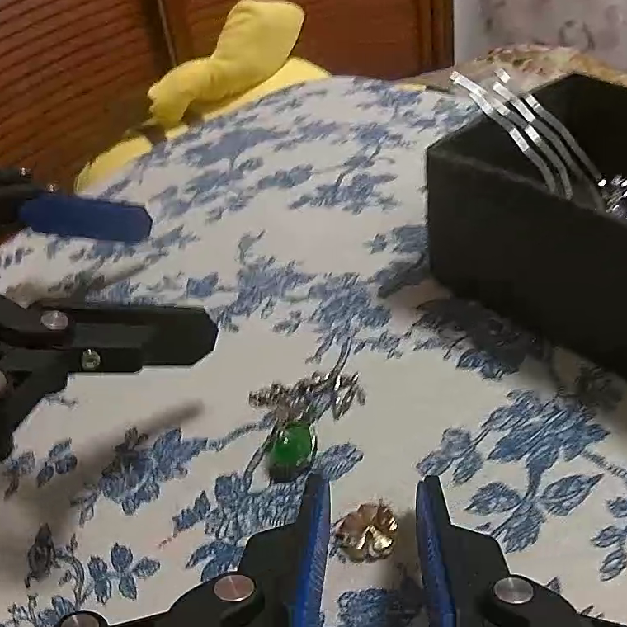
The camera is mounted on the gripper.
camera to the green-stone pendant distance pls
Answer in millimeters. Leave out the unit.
142

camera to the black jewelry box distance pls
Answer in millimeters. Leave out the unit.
142

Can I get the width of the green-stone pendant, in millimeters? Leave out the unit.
15

